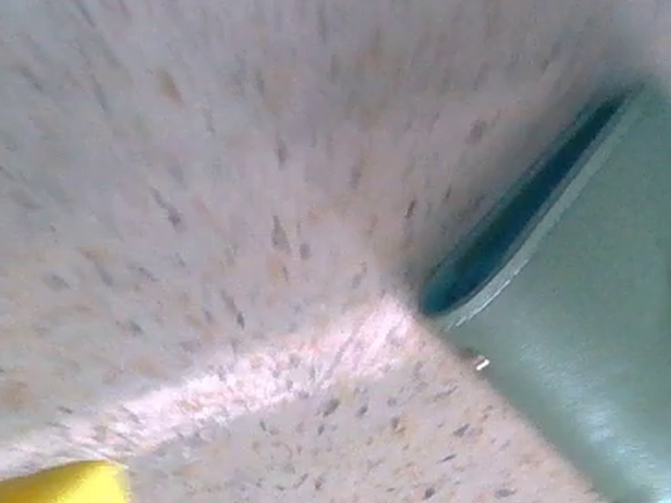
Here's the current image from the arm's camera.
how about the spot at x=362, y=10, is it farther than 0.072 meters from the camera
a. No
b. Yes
b. Yes
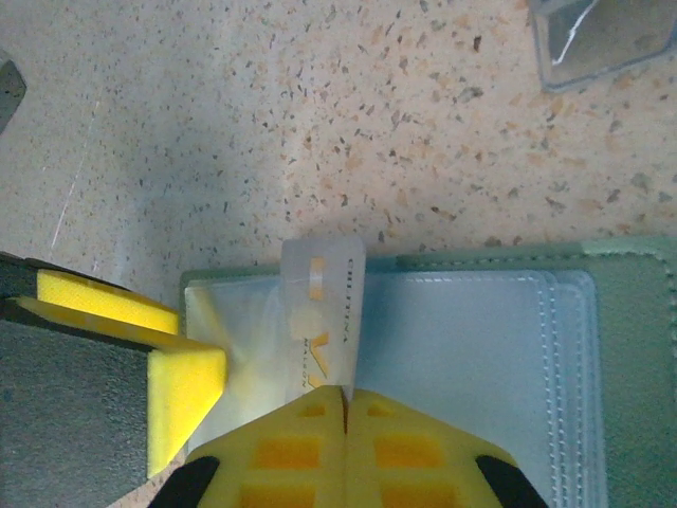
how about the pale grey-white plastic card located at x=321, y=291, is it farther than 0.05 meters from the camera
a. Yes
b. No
a. Yes
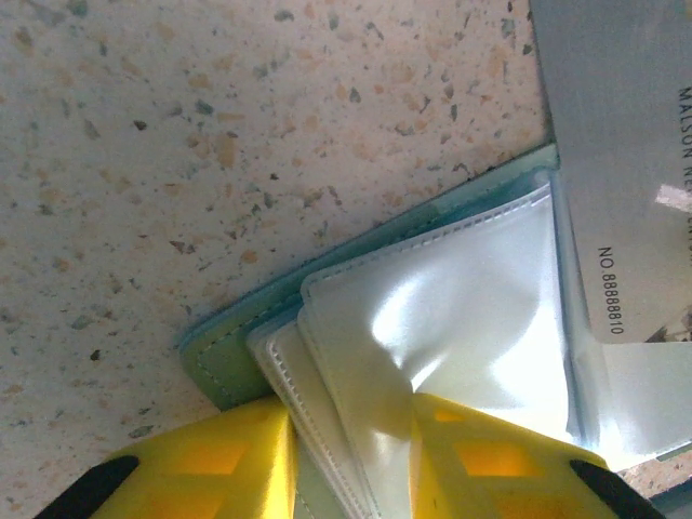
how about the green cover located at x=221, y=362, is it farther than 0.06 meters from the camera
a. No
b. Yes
b. Yes
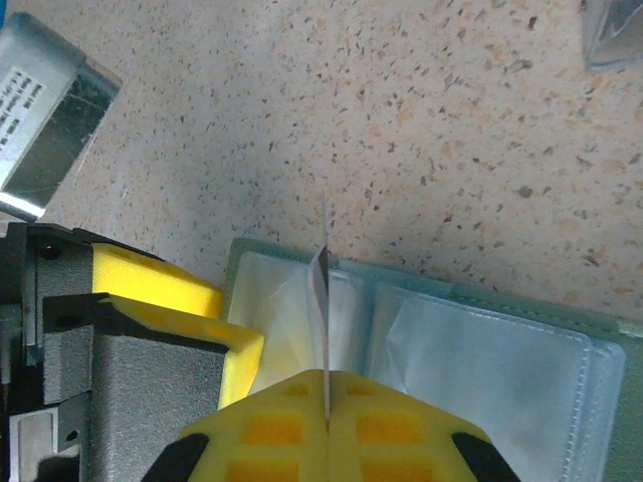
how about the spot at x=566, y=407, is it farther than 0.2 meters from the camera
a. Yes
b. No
b. No
